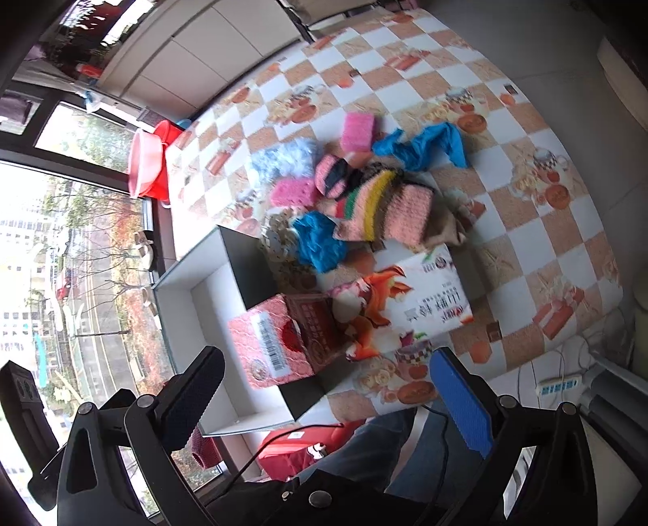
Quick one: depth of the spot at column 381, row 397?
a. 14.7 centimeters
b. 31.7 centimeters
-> b
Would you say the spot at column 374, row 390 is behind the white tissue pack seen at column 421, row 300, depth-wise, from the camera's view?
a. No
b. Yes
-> b
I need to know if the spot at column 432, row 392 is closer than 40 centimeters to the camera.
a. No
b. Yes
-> b
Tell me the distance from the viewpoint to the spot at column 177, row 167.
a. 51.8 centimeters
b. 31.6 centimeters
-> a
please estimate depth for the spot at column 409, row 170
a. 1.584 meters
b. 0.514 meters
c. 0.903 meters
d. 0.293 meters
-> d
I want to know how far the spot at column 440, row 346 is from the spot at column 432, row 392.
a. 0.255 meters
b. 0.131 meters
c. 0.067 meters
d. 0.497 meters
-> c
